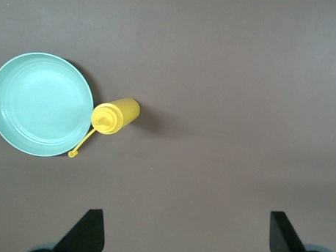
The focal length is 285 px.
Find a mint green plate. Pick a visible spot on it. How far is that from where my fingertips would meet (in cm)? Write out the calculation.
Where the fingertips would meet: pixel (189, 217), depth ≈ 16.4 cm
Mint green plate: pixel (41, 104), depth ≈ 55.2 cm
Forward = object depth − fingertip depth = 55.2 − 16.4 = 38.8 cm
Right of the fingertips ≈ -31.6 cm
Down from the fingertips ≈ -7.9 cm
Total distance = √(forward² + right² + down²) = √(38.8² + (-31.6)² + (-7.9)²) = 50.7 cm
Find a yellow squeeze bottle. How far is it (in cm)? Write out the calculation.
Position in the image: (116, 115)
Opposite edges: (93, 111), (106, 134)
Size in pixels = √((106 − 93)² + (134 − 111)²) = 26 px
Real size ≈ 3.8 cm
Distance = focal length × real size / size in pixels = 285 × 3.8 / 26 = 41.7 cm
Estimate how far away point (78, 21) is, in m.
0.54
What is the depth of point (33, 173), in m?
0.58
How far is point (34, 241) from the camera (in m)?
0.60
